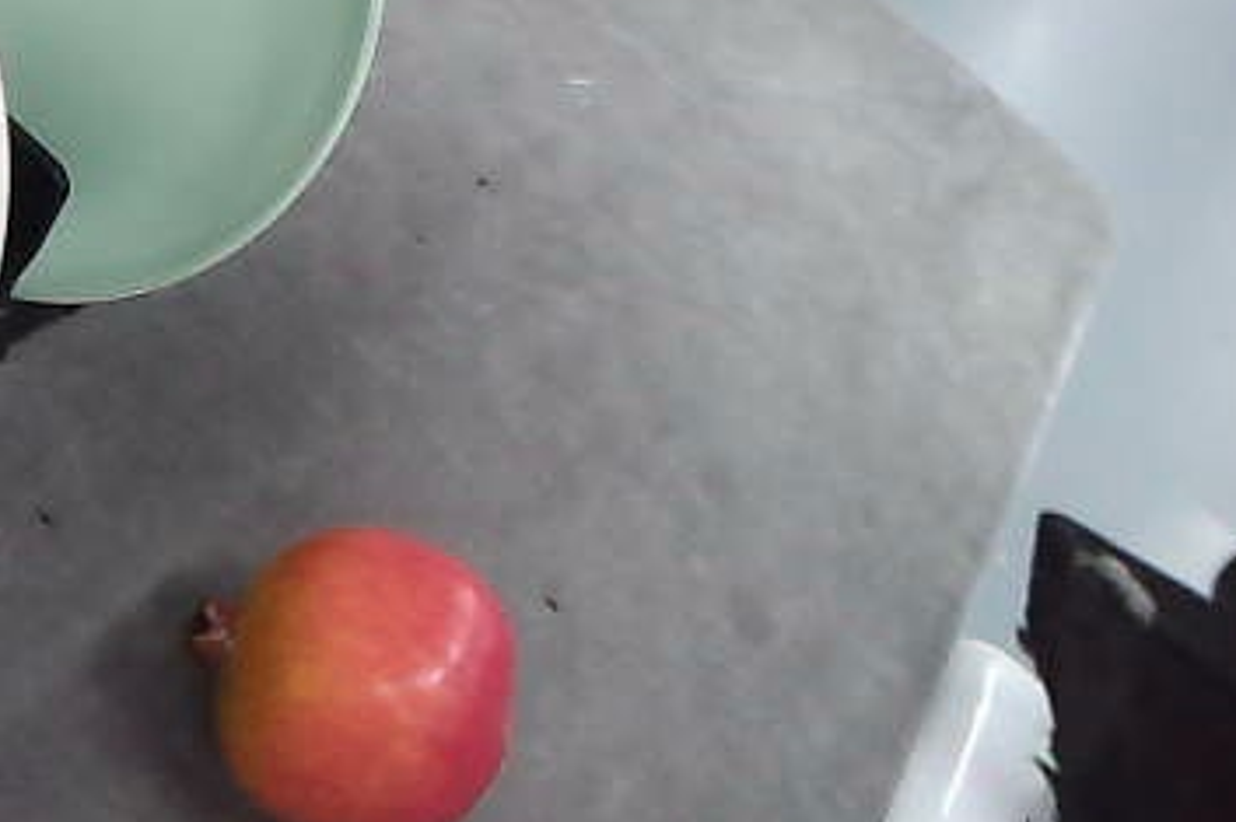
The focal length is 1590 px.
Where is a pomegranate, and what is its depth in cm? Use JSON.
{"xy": [362, 662], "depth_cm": 40.1}
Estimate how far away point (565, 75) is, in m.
0.732
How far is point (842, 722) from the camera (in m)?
0.553
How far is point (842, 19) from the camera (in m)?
0.899
